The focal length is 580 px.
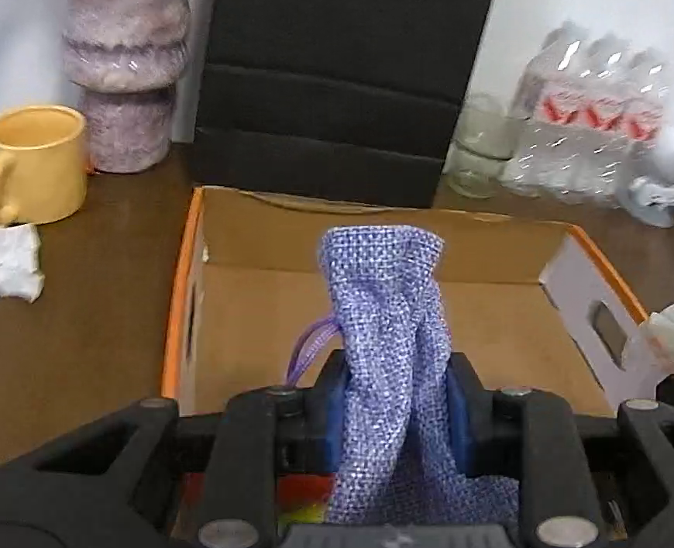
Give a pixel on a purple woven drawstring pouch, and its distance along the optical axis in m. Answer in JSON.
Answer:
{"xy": [388, 325], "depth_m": 0.133}

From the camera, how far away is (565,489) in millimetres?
69

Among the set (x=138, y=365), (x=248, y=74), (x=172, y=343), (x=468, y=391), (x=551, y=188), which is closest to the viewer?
(x=468, y=391)

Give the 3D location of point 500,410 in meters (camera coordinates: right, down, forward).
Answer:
(0.030, 0.026, 0.103)

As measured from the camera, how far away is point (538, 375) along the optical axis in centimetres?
43.5

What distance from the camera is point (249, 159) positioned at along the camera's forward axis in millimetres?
561

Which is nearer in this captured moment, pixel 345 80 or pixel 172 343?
pixel 172 343

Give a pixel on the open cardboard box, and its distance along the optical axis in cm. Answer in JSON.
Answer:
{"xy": [280, 285], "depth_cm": 47.1}

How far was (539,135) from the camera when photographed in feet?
2.134

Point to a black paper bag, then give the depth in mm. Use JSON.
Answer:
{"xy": [349, 46], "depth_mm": 508}

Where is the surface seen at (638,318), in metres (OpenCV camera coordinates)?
(0.229, 0.038, 0.400)

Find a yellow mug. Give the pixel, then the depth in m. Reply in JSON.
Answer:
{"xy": [32, 166], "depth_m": 0.440}

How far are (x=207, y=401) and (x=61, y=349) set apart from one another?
113mm

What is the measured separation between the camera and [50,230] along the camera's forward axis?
1.551 feet

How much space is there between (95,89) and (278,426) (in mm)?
495

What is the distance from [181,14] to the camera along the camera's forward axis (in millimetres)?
498

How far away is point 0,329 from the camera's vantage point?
373 millimetres

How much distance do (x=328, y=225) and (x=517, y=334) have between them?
18.4 centimetres

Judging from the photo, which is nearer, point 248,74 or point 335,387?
point 335,387

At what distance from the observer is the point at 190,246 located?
1.224 ft

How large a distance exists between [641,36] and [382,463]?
2.342 ft
